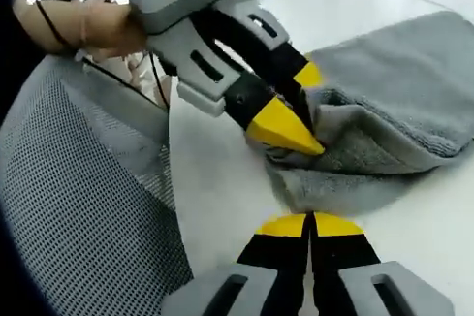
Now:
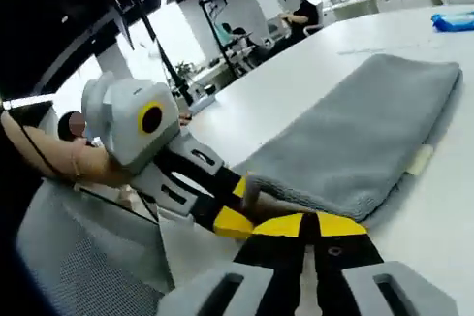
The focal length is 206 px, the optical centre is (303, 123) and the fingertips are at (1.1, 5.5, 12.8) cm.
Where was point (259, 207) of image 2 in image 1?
[319, 118]
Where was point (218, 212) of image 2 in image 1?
[263, 105]
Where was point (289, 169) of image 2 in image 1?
[352, 80]
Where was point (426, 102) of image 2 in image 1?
out of view
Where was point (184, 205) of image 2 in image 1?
[218, 84]
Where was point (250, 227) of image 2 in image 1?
[303, 136]
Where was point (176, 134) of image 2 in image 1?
out of view
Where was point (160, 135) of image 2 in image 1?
out of view
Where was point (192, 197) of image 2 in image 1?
[232, 74]
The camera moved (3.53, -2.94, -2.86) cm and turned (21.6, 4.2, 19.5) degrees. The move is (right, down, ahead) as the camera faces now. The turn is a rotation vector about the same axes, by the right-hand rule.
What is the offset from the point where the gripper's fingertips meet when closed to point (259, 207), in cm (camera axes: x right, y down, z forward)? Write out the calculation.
Same point in image 1: (319, 118)
Lens distortion: too large to triangulate
Depth by eye ≈ 15.2 cm
Right of the camera ≈ -3.5 cm
Down from the camera ≈ 6.8 cm
From the fingertips = (right, down, depth) − fingertips = (-3.5, 6.8, 15.2) − (1.1, 5.5, 12.8) = (-4.6, 1.3, 2.4) cm
Would the fingertips close on that exact spot? no
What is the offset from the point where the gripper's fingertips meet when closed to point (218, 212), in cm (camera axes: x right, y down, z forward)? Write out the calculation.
Same point in image 1: (263, 105)
Lens distortion: too large to triangulate
Depth by eye ≈ 14.6 cm
Right of the camera ≈ -6.9 cm
Down from the camera ≈ 7.3 cm
From the fingertips = (right, down, depth) − fingertips = (-6.9, 7.3, 14.6) − (1.1, 5.5, 12.8) = (-8.0, 1.8, 1.8) cm
Would the fingertips close on that exact spot? no
